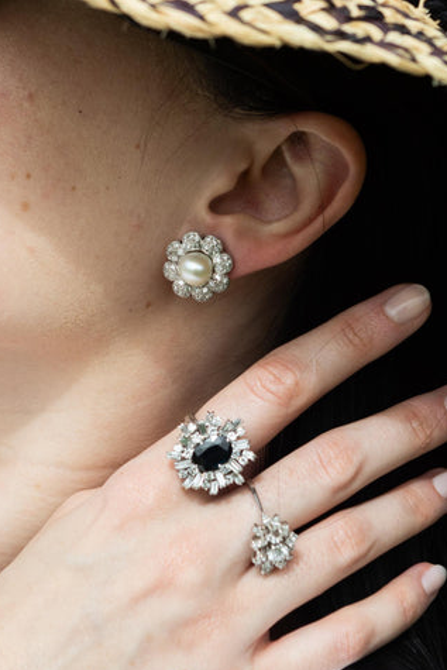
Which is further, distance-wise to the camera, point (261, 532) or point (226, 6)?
point (261, 532)

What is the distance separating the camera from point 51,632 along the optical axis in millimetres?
1593

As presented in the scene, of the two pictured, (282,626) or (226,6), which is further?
(282,626)

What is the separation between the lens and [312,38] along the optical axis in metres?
1.20

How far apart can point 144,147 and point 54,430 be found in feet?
1.47

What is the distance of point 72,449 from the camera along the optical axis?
1.84 m

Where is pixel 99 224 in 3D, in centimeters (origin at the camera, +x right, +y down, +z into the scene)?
(-15, -13, 161)

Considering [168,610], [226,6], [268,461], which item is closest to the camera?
[226,6]

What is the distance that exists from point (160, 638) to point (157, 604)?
0.13ft

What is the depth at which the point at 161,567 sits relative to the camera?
1.58m

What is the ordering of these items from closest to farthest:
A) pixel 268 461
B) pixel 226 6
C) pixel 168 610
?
pixel 226 6 < pixel 168 610 < pixel 268 461

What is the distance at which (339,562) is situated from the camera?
1.63 metres

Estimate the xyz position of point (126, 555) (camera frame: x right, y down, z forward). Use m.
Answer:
(-0.12, 0.26, 1.60)

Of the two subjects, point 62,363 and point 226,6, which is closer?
point 226,6

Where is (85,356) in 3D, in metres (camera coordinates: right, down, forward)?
(-0.18, 0.03, 1.74)

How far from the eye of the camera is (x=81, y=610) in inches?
62.7

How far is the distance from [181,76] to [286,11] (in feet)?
1.23

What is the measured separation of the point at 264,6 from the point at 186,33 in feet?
0.25

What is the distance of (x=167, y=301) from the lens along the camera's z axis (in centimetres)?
172

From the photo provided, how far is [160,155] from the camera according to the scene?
1.61 m

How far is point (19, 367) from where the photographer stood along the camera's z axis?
5.80 feet

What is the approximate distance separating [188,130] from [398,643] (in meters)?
0.72

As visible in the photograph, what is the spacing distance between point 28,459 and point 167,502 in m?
0.31
